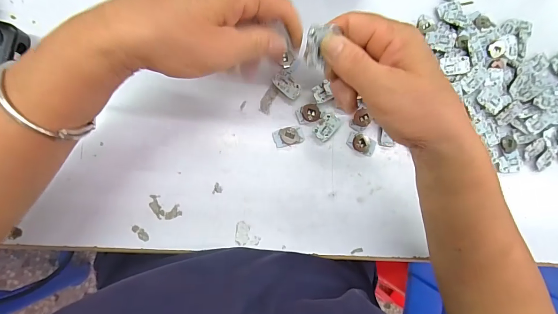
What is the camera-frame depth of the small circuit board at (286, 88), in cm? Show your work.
Edge pixels: (275, 74), (298, 96)
Physical size across the view ≈ 3.2 cm
Apparent size = sqrt((298 - 275)^2 + (96 - 74)^2) = 32 px
Focal length ≈ 320 px
Depth = focal length * physical size / apparent size = 320 * 3.2 / 32 = 32.0 cm
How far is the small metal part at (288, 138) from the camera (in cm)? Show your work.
Edge pixels: (273, 140), (301, 133)
Physical size across the view ≈ 3.0 cm
Apparent size = sqrt((301 - 273)^2 + (140 - 133)^2) = 29 px
Depth = focal length * physical size / apparent size = 320 * 3.0 / 29 = 33.1 cm
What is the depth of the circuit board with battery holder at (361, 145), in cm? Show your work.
Edge pixels: (348, 137), (374, 150)
Physical size across the view ≈ 3.0 cm
Apparent size = sqrt((374 - 348)^2 + (150 - 137)^2) = 29 px
Depth = focal length * physical size / apparent size = 320 * 3.0 / 29 = 33.1 cm
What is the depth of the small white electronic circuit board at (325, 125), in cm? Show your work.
Edge pixels: (336, 115), (317, 138)
Physical size across the view ≈ 3.0 cm
Apparent size = sqrt((336 - 317)^2 + (138 - 115)^2) = 30 px
Depth = focal length * physical size / apparent size = 320 * 3.0 / 30 = 32.0 cm
